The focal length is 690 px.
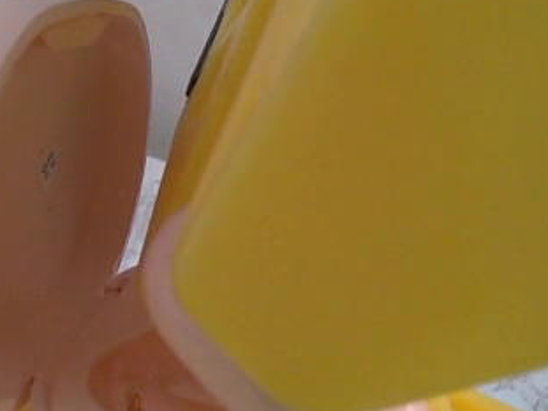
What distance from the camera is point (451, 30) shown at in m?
0.03

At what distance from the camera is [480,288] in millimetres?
37

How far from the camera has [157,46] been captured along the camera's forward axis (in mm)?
755

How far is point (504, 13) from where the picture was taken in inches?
1.24

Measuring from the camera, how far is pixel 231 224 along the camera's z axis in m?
0.04

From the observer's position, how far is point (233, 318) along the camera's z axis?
1.61 inches

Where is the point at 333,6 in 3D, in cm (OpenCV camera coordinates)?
(0.3, -1.0, 3.3)

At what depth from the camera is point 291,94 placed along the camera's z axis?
0.04 m

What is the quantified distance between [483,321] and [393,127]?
0.01 m

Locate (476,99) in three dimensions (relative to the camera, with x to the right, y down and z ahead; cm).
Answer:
(1.0, -0.5, 3.3)

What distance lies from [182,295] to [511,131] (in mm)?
21

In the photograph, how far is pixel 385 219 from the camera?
0.04 m

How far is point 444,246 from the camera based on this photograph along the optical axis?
0.119 feet

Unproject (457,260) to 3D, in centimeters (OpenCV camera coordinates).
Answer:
(0.9, 0.3, 3.6)
